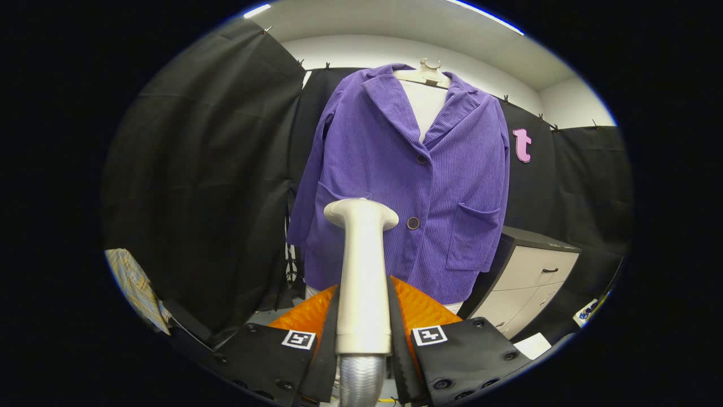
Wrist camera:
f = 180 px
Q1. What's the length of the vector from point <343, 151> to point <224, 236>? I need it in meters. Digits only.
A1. 0.755

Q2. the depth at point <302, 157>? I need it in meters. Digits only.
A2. 1.094

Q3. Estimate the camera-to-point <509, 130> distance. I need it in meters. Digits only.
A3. 0.884

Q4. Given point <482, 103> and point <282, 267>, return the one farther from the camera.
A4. point <282, 267>

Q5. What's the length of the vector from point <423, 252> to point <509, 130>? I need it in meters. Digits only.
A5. 1.304

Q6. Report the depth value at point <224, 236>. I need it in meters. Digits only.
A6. 0.669

